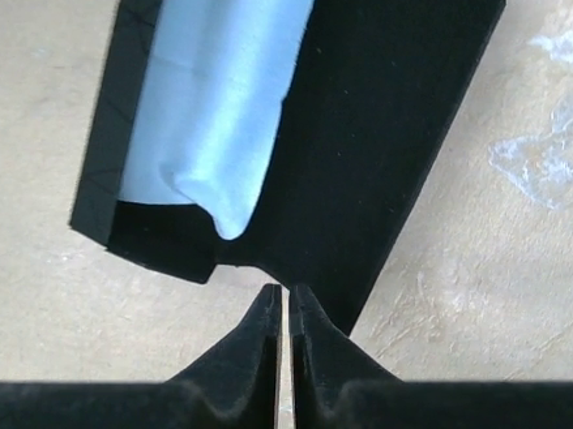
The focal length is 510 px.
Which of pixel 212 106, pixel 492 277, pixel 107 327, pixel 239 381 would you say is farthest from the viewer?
pixel 107 327

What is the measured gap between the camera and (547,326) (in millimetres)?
189

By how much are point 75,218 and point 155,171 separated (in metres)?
0.03

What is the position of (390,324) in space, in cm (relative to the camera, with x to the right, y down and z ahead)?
(4.0, 4.2, 19.6)

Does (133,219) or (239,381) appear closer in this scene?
(239,381)

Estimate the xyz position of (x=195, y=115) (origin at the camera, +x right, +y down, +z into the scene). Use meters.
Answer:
(-0.029, -0.032, 0.166)

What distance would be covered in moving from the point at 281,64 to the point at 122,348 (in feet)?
0.43

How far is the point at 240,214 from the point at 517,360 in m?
0.12

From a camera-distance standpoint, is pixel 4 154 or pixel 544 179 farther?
pixel 4 154

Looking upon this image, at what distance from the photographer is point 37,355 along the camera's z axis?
0.22 m

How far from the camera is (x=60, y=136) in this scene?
194mm

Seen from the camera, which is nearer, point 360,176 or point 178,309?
point 360,176

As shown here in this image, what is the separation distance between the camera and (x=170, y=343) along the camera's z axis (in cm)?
20.9

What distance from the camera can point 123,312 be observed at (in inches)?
8.18

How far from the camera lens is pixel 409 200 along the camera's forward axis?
0.18 metres

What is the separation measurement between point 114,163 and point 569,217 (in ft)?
0.51

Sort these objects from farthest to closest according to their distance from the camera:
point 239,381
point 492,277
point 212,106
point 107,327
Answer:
point 107,327 > point 492,277 > point 212,106 > point 239,381

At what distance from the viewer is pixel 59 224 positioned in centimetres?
20.2

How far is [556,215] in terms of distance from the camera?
0.18m

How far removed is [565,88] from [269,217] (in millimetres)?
109

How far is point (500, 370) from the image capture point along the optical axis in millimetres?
195

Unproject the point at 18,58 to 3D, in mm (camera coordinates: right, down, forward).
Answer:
(-98, -57, 189)

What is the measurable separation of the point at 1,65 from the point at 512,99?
182 mm
